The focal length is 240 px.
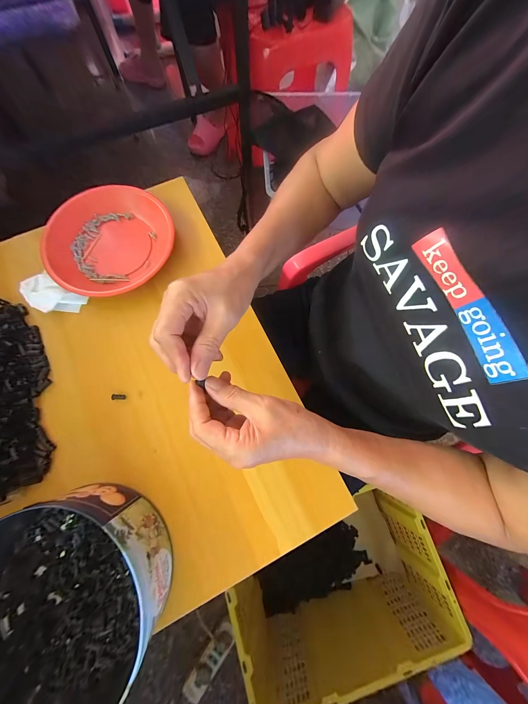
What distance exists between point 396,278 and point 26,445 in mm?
455

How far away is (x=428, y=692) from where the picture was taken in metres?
0.70

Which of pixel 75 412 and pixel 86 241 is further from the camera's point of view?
pixel 86 241

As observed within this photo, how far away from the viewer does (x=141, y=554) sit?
0.791ft

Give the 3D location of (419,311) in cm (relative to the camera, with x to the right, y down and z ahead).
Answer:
(12.4, -3.3, 19.0)

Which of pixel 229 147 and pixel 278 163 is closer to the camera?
pixel 278 163

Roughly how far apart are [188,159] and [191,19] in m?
0.46

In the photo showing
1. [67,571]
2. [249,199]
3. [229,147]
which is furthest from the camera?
[229,147]

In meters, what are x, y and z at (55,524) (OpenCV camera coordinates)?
(-0.247, 0.204, 0.283)

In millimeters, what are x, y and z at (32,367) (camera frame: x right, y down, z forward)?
(-323, 22, 334)

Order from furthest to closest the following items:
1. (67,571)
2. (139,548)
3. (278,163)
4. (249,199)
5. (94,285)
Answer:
(249,199) > (278,163) > (94,285) > (67,571) > (139,548)

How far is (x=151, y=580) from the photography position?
0.774 ft

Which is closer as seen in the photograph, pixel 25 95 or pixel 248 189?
pixel 248 189

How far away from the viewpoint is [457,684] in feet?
2.19

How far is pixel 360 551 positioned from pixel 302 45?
1482mm

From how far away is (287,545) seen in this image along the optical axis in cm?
29.4

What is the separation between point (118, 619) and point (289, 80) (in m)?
1.23

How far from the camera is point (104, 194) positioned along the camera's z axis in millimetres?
393

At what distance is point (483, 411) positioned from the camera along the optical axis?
0.16 meters

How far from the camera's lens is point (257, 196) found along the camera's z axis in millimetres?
690

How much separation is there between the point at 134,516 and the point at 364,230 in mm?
372

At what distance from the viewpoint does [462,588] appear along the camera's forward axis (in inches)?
20.38

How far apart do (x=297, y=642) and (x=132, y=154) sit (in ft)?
6.18
